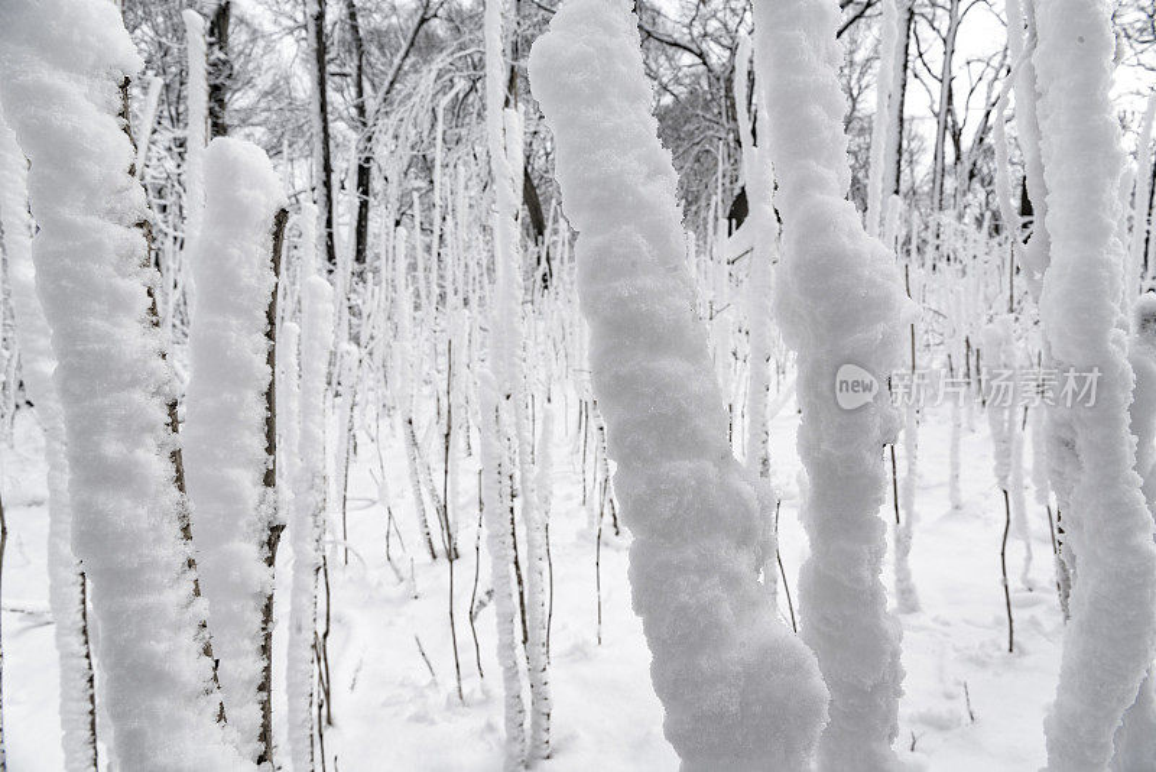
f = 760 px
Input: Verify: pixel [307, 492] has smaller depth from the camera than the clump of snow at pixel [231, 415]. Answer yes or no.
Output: No.
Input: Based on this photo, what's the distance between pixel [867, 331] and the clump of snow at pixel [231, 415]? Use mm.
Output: I get 680 mm.
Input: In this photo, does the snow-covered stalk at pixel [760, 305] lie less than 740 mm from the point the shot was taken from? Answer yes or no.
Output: No.
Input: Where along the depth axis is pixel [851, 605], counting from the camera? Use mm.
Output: Roughly 830 mm from the viewpoint.
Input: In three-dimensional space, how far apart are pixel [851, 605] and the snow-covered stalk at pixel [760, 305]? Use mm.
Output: Straight line: 564 mm.
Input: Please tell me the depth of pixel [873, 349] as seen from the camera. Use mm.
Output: Looks like 773 mm.
